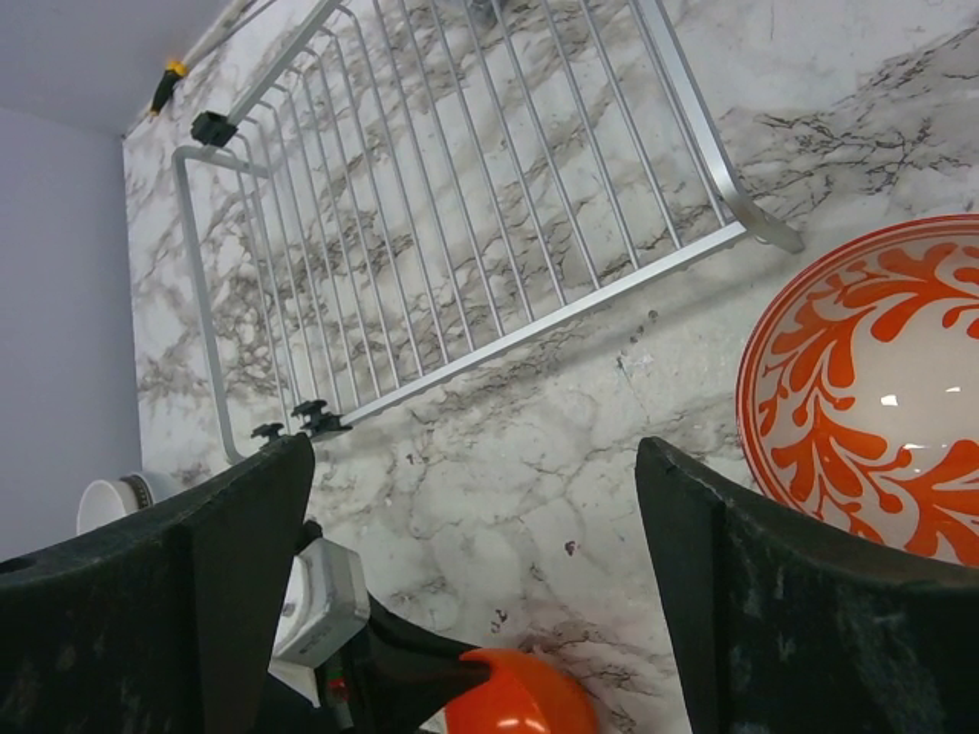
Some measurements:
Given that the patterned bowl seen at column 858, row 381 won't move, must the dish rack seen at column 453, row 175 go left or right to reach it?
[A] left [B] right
B
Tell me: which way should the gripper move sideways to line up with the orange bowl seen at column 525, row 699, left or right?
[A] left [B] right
B
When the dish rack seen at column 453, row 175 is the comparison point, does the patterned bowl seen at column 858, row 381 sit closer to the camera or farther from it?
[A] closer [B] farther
A
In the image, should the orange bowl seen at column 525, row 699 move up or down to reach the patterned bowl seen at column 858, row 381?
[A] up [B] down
A
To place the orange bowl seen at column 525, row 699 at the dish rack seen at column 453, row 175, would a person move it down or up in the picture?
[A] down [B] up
B
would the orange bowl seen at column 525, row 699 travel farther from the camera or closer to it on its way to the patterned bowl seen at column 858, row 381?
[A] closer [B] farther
A
